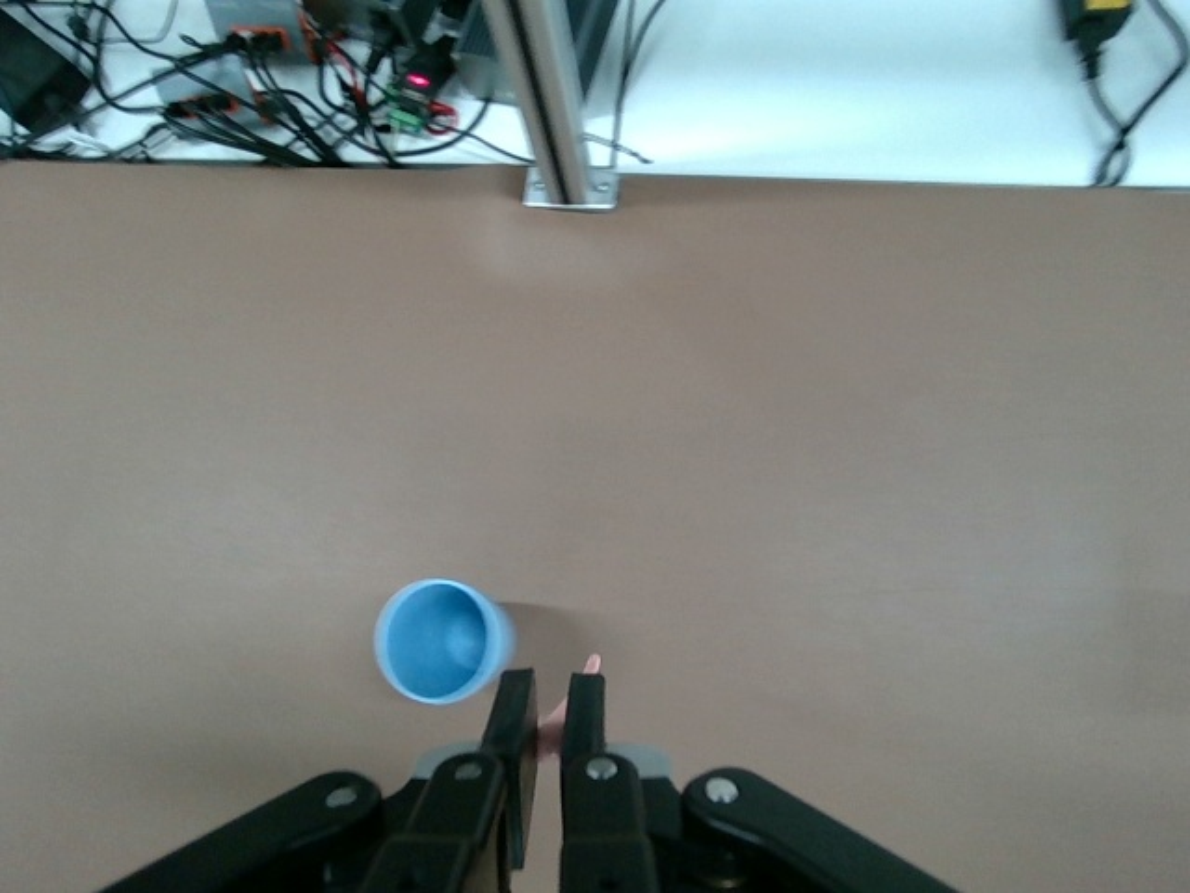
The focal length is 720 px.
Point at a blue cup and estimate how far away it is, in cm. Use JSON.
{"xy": [441, 642], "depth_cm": 53.3}
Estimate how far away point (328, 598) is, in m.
0.58
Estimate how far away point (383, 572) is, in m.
0.58
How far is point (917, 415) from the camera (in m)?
0.57
